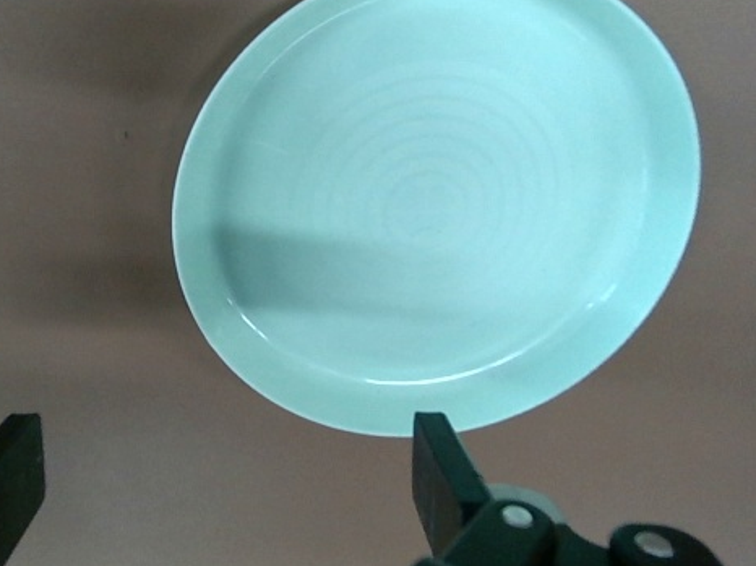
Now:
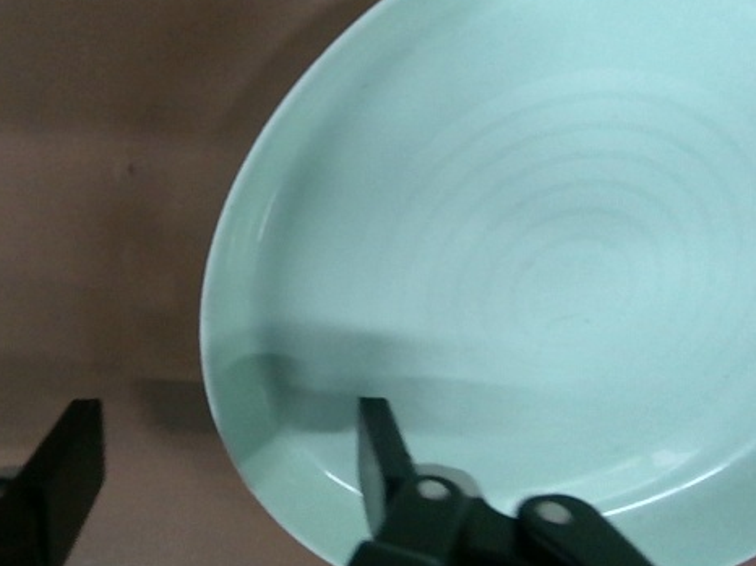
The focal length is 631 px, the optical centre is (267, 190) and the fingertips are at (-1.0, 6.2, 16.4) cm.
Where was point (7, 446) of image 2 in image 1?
[52, 317]
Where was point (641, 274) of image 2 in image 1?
[473, 200]
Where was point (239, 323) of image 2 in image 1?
[198, 222]
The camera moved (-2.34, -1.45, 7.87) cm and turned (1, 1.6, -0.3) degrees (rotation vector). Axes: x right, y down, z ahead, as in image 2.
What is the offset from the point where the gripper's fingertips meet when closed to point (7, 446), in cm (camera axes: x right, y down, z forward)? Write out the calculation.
Match in image 1: (52, 317)
Lens distortion: small
Corrected for the turn = (52, 317) rotated by (-1, -1.6, 0.3) degrees = (31, 329)
Disparity in y = 329 − 446 = -117 px
Pixels from centre = 329 − 190 = 139 px
Depth = (focal length × move down − pixels from centre × move ahead) / disparity = (631 × (-1.45) − 139 × 7.87) / (-117) = (-914.95 − 1093.93) / (-117) = -2008.88 / (-117) = 17.2 cm
Right of the camera = (x − centre x) × depth / focal length = (7 − 267) × 17.2 / 631 = -7.1 cm
Down from the camera = (y − centre y) × depth / focal length = (446 − 190) × 17.2 / 631 = 7.0 cm
From the fingertips = (right, down, depth) − fingertips = (-7.1, 7.0, 17.2) − (-1.0, 6.2, 16.4) = (-6.1, 0.8, 0.8) cm
Is that point where the fingertips would close? no
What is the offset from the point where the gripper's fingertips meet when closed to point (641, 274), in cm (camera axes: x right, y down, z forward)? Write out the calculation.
Match in image 1: (473, 200)
Lens distortion: small
Corrected for the turn = (473, 200) rotated by (-1, -1.6, 0.3) degrees = (454, 212)
Disparity in x = 454 − 641 = -187 px
Pixels from centre = 454 − 267 = 187 px
Depth = (focal length × move right − pixels from centre × move ahead) / disparity = (631 × (-2.34) − 187 × 7.87) / (-187) = (-1476.54 − 1471.69) / (-187) = -2948.23 / (-187) = 15.8 cm
Right of the camera = (x − centre x) × depth / focal length = (641 − 267) × 15.8 / 631 = 9.4 cm
Down from the camera = (y − centre y) × depth / focal length = (274 − 190) × 15.8 / 631 = 2.1 cm
From the fingertips = (right, down, depth) − fingertips = (9.4, 2.1, 15.8) − (-1.0, 6.2, 16.4) = (10.4, -4.1, -0.6) cm
Is that point where the fingertips would close? no
